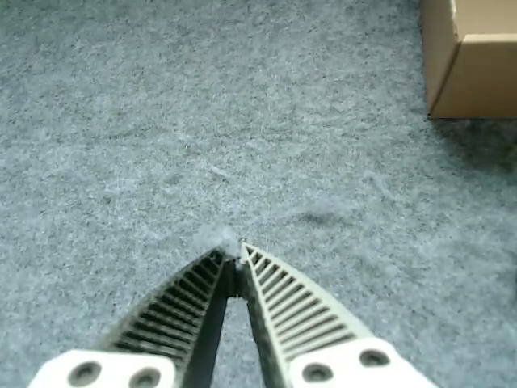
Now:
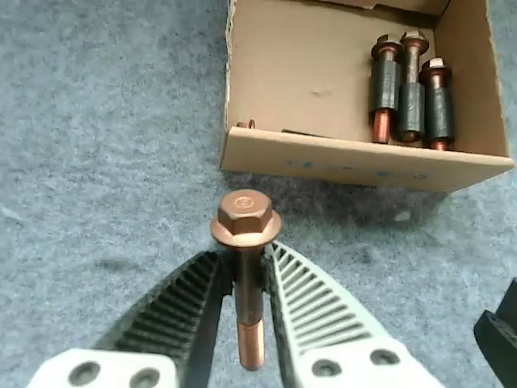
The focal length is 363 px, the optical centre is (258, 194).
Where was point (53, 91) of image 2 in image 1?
[251, 67]
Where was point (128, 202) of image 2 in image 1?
[327, 157]
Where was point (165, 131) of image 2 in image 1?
[360, 88]
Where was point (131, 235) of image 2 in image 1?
[333, 189]
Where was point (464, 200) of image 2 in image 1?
out of view
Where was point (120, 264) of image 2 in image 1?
[324, 218]
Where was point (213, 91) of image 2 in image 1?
[409, 45]
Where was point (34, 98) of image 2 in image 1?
[234, 75]
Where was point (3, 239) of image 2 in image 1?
[211, 195]
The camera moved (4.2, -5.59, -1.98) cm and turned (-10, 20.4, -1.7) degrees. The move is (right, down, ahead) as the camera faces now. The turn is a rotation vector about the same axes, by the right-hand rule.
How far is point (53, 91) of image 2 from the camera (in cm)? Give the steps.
Same point in image 1: (251, 67)
Lens distortion: small
Without the rotation = (251, 67) rotated by (10, -20.4, 1.7) degrees = (114, -26)
Shift in y = -26 - 91 = -117 px
Pixels from centre = -26 - 194 = -220 px
Depth = (focal length · move down - pixels from centre · move ahead) / shift = (363 · (-5.59) - (-220) · (-1.98)) / (-117) = (-2029.17 - 435.6) / (-117) = -2464.77 / (-117) = 21.1 cm
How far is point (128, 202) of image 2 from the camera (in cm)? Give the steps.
Same point in image 1: (327, 157)
Lens distortion: small
Without the rotation = (327, 157) rotated by (10, -20.4, 1.7) degrees = (198, 91)
Shift in y = 91 - 202 = -111 px
Pixels from centre = 91 - 194 = -103 px
Depth = (focal length · move down - pixels from centre · move ahead) / shift = (363 · (-5.59) - (-103) · (-1.98)) / (-111) = (-2029.17 - 203.94) / (-111) = -2233.11 / (-111) = 20.1 cm
